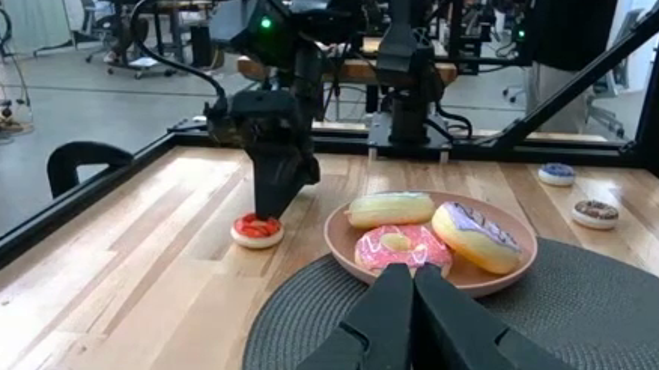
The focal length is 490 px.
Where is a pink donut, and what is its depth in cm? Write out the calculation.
Position in the image: (406, 244)
Edge pixels: (355, 246), (449, 250)
Apparent size = sqrt((449 - 355)^2 + (250 - 246)^2) = 94 px
Actual size: about 7.8 cm
Depth = focal length * actual size / apparent size = 490 * 7.8 / 94 = 40.7 cm
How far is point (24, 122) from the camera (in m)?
3.215
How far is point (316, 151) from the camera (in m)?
0.759
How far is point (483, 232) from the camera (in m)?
0.403
